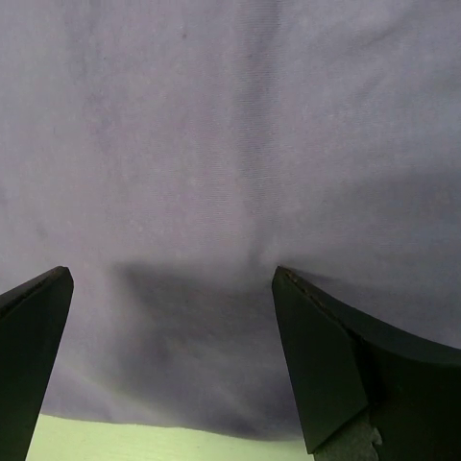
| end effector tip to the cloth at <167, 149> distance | 5.2 cm |
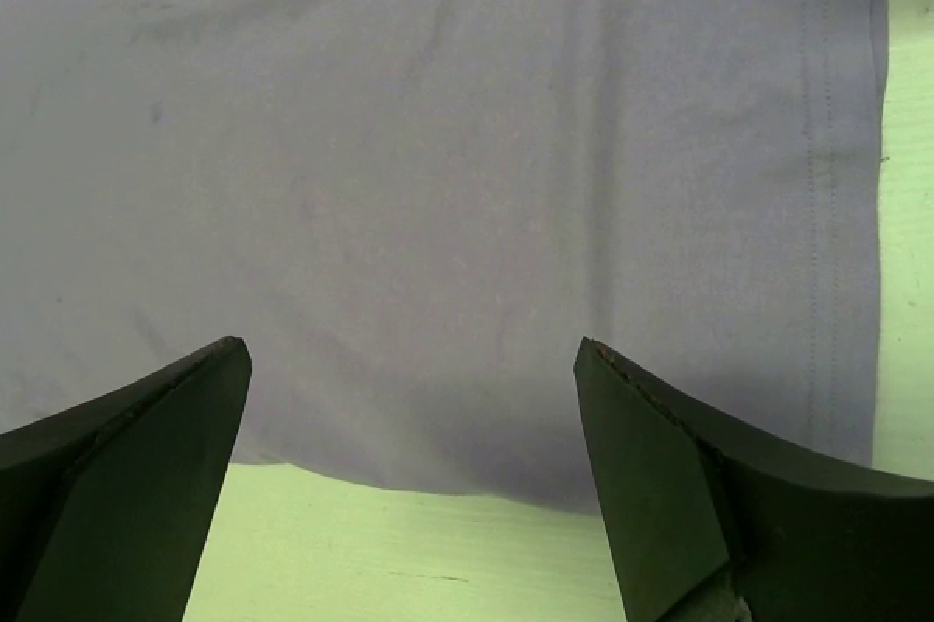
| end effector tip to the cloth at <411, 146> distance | 14.1 cm |
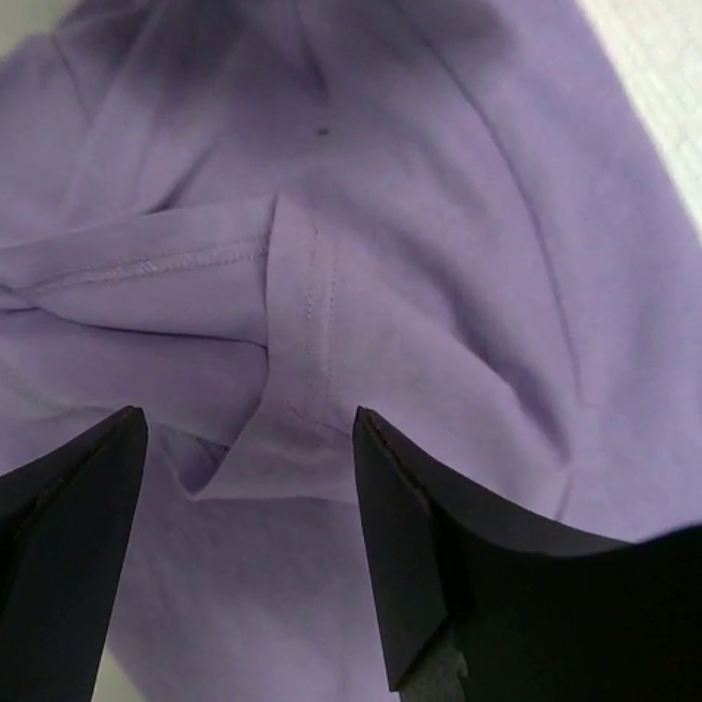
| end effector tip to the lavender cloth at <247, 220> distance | 7.3 cm |
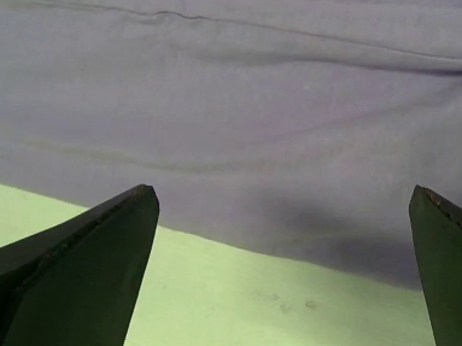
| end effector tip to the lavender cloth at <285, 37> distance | 10.0 cm |
